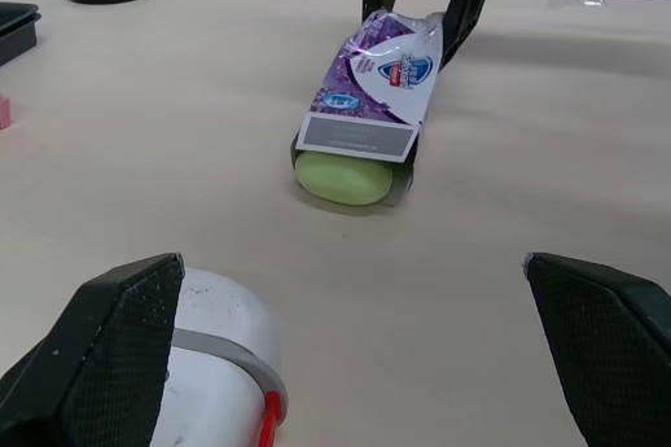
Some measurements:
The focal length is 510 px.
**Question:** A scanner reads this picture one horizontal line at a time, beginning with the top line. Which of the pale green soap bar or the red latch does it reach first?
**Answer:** the pale green soap bar

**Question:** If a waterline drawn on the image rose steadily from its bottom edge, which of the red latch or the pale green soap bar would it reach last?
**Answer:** the pale green soap bar

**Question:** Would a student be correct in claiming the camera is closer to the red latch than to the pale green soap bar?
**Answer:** yes

